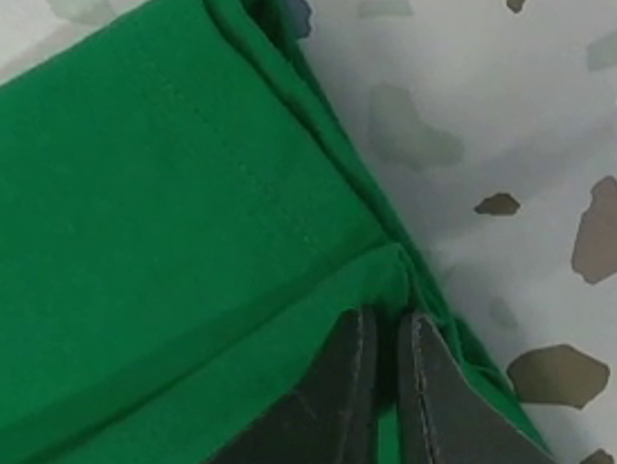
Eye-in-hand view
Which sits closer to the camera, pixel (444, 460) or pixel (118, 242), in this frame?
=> pixel (444, 460)
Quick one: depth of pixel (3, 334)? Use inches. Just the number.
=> 8.4
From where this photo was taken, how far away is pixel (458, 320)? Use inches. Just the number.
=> 7.3
